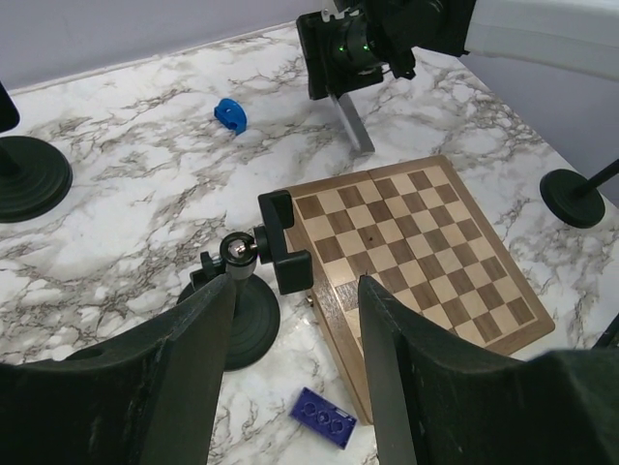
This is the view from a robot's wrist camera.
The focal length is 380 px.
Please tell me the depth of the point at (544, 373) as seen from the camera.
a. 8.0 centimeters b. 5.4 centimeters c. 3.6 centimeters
c. 3.6 centimeters

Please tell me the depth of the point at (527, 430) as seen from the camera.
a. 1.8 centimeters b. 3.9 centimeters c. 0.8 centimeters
b. 3.9 centimeters

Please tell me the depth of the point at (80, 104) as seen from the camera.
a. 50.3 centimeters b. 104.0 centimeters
a. 50.3 centimeters

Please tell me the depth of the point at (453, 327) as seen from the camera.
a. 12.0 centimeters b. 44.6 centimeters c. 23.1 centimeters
b. 44.6 centimeters

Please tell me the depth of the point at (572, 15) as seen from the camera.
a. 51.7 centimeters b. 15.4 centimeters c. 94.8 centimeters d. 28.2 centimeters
d. 28.2 centimeters

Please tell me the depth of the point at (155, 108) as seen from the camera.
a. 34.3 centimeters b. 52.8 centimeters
b. 52.8 centimeters

